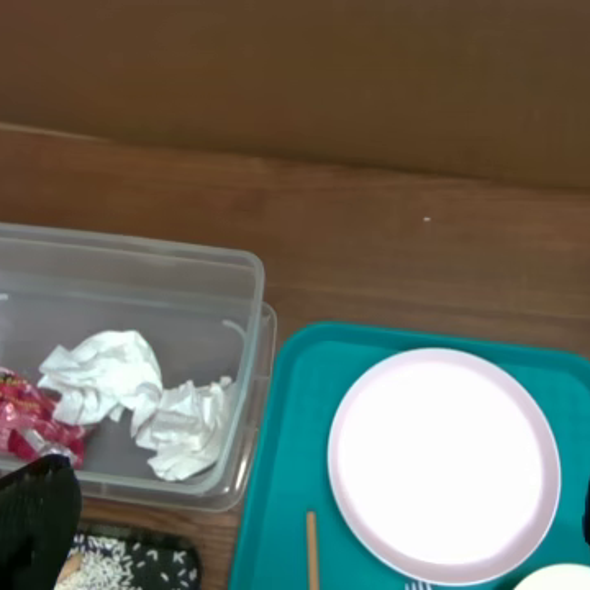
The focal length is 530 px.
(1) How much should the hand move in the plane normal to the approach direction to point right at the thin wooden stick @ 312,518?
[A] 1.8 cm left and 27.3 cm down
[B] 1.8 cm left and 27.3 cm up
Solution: A
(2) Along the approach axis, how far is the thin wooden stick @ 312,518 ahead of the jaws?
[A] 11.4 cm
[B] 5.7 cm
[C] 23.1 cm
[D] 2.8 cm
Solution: C
